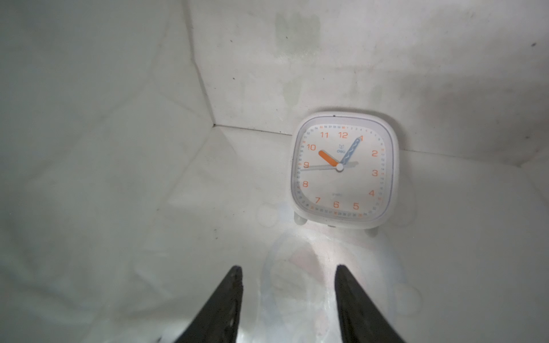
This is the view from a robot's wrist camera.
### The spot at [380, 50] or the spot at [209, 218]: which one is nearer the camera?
the spot at [380, 50]

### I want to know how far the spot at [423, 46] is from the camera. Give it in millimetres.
about 167 millimetres

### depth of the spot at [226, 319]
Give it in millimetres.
about 73 millimetres

